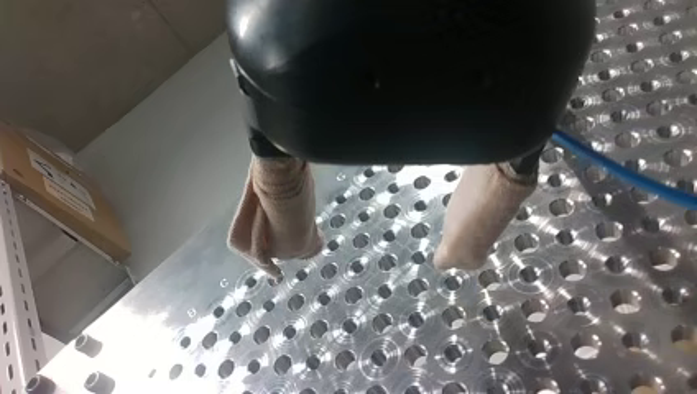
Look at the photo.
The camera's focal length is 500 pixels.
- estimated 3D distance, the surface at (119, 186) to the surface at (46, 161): 28 cm
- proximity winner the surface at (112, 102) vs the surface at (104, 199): The surface at (104, 199)
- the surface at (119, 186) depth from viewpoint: 177 cm
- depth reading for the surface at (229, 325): 23 cm
